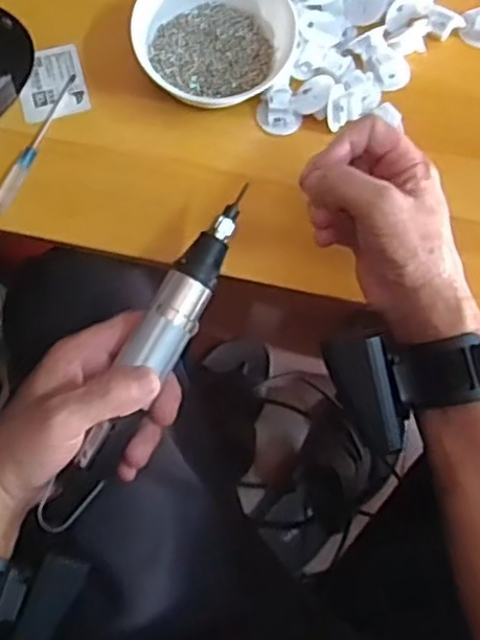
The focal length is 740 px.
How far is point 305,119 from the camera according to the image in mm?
531

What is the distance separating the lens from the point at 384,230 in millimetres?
417

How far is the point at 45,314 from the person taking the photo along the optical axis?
529 mm

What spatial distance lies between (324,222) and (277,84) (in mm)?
127

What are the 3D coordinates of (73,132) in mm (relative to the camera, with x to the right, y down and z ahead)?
(-120, -136, 509)

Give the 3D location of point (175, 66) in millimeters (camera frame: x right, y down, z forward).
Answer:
(-47, -185, 514)

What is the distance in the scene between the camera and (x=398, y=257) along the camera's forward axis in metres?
0.418

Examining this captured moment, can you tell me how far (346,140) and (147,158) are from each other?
0.145 m

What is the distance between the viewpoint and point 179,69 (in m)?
0.516

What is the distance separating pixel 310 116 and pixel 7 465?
0.315 m

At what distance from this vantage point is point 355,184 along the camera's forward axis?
418mm

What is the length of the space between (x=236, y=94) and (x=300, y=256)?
0.125 metres

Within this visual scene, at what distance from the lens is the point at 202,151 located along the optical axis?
0.522 m

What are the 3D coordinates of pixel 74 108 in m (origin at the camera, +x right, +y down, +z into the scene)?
(-0.122, -0.157, 0.519)

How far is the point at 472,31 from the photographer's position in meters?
0.554

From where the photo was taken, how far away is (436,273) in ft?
1.382
